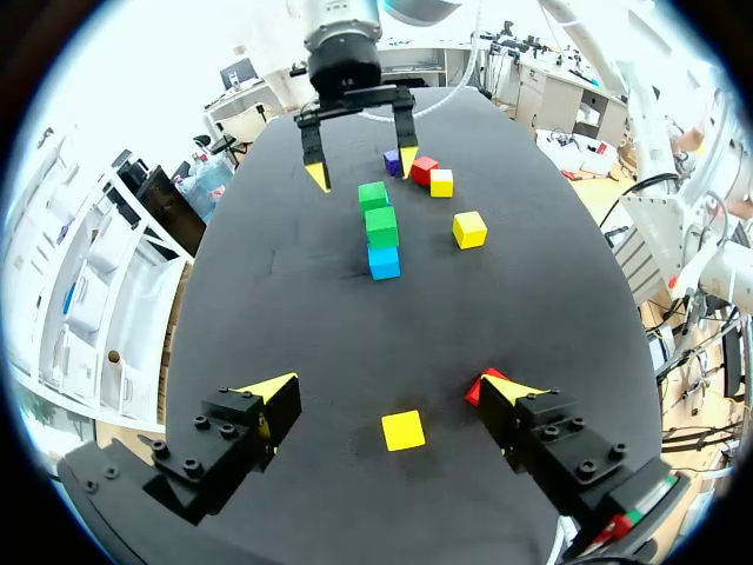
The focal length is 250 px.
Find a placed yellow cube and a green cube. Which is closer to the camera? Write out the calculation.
Placed yellow cube: at (442, 183), depth ≈ 30.7 cm
Green cube: at (380, 218), depth ≈ 24.3 cm
Depths: 24.3 < 30.7
Answer: green cube
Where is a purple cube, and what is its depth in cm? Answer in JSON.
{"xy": [393, 164], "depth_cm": 34.5}
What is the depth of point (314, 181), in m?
0.387
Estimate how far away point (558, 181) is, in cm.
33.2
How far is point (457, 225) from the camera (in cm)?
27.7
